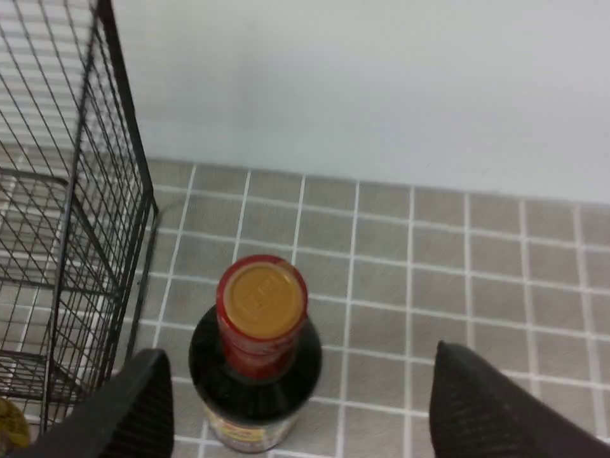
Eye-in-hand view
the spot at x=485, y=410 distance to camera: 9 cm
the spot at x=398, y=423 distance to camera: 43 cm
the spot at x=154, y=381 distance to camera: 10 cm
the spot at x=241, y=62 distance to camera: 40 cm
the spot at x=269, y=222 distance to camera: 49 cm
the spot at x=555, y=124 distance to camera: 43 cm
